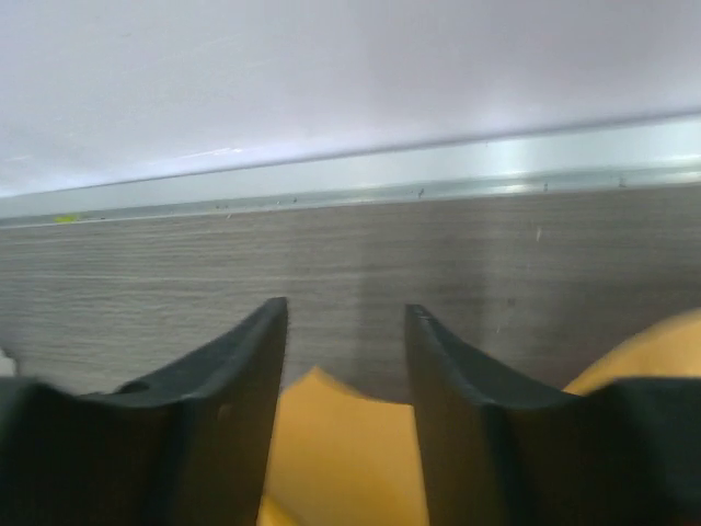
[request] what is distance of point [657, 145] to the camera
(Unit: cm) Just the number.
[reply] 18.4
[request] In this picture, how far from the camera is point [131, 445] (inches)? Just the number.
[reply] 2.0
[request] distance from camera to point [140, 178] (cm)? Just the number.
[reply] 31.6
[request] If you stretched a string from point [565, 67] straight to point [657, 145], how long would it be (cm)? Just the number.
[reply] 5.9
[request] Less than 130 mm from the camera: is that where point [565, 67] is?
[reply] no
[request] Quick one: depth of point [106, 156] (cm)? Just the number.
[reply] 28.5
